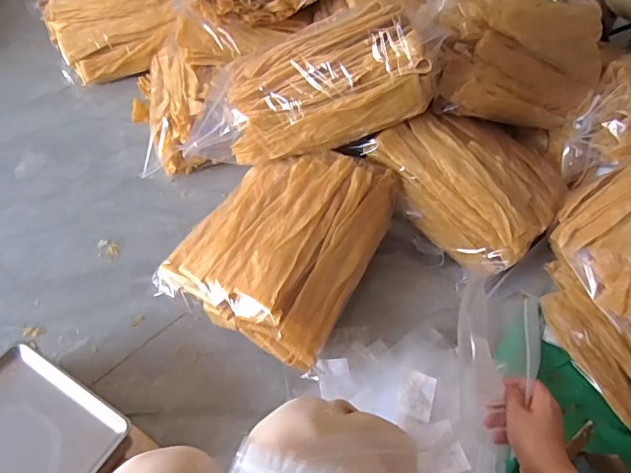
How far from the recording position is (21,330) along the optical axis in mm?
810

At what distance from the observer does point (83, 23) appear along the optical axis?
3.849 feet

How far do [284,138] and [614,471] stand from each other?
2.394 feet

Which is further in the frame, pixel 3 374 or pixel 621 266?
pixel 621 266

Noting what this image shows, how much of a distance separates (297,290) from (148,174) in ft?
1.61

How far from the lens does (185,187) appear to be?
105.7 centimetres

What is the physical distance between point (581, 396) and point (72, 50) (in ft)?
4.51

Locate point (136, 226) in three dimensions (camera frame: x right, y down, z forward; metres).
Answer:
(-0.382, -0.021, 0.980)

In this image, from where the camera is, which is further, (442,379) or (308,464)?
(442,379)

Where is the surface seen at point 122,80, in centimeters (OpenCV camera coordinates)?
(-53.0, -43.0, 126.4)

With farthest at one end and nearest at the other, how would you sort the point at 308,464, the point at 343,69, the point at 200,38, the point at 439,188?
the point at 200,38, the point at 439,188, the point at 343,69, the point at 308,464

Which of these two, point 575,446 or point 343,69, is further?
point 343,69

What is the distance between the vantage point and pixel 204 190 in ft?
3.44

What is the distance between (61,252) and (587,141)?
113.3 centimetres

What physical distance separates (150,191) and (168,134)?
0.14 m

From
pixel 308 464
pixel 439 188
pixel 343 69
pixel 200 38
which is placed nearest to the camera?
pixel 308 464

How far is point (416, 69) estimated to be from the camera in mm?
752

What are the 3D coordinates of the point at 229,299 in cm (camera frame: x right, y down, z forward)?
(-14.0, 10.3, 74.4)

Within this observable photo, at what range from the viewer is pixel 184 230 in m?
0.99

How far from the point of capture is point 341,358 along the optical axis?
2.731 feet

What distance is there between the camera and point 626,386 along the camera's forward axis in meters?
0.81

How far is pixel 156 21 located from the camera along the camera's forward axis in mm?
1207

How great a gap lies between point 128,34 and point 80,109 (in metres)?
0.24
